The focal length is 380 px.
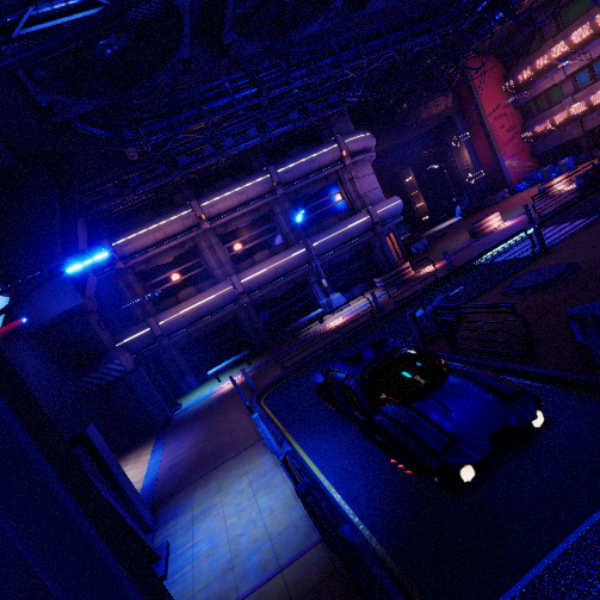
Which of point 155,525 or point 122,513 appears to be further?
point 155,525

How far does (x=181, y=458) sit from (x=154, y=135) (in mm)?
11600

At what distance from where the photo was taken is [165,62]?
44.8 ft

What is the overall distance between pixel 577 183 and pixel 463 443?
23.3m

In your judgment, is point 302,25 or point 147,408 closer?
point 302,25

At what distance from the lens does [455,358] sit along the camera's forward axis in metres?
9.29

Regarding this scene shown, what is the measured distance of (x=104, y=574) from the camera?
1.13m

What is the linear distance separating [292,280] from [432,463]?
1974 cm

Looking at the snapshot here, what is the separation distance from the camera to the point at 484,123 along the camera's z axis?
35.7m

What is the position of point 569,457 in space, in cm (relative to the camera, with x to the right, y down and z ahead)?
(375, 220, 504)

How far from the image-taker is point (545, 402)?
6389 millimetres

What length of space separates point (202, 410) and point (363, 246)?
49.2ft

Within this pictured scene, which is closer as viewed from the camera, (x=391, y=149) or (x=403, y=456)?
(x=403, y=456)

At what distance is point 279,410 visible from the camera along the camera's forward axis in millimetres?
12331

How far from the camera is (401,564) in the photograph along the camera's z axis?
4688 mm

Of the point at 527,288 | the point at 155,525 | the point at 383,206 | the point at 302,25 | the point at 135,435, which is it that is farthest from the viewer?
the point at 383,206

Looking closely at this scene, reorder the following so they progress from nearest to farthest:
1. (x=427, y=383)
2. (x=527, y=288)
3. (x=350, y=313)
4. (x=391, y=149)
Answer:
1. (x=427, y=383)
2. (x=527, y=288)
3. (x=350, y=313)
4. (x=391, y=149)

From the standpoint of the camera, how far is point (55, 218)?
16852 mm

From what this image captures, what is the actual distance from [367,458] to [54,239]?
16.2m

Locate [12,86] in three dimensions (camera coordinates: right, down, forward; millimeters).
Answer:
(-9003, -6621, 12844)

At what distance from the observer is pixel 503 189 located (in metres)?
37.1

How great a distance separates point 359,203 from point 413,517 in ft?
72.6

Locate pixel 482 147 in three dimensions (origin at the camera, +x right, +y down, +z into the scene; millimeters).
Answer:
(17412, -14318, 37244)
